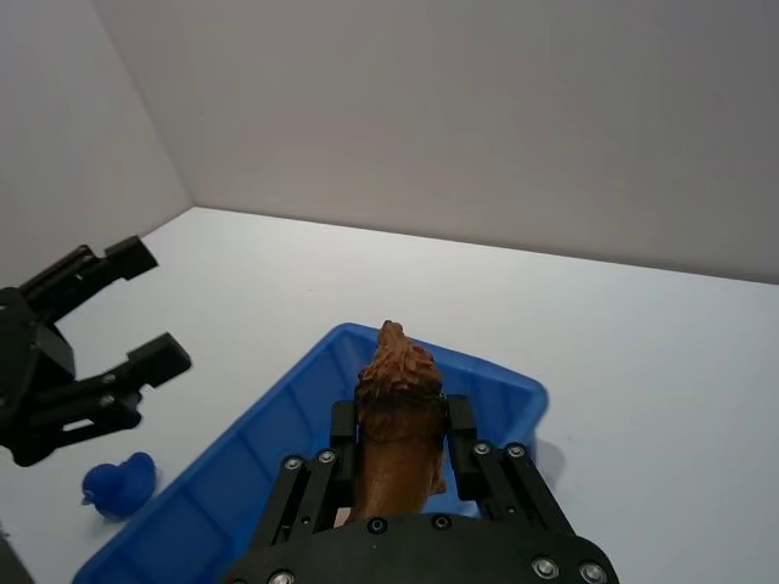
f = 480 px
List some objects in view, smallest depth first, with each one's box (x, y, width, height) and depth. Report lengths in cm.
blue plastic bin: [74, 324, 474, 260]; 31.1 cm
blue rubber duck: [82, 451, 75, 70]; 35.9 cm

